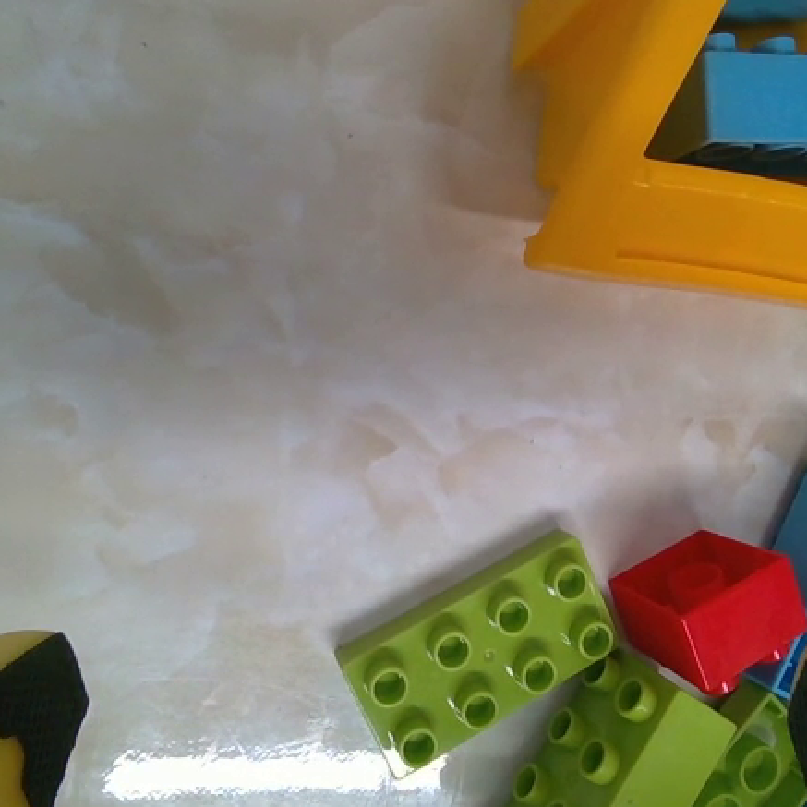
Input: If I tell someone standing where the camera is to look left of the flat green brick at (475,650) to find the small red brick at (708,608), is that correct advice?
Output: no
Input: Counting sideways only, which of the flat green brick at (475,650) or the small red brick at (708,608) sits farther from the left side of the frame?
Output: the small red brick
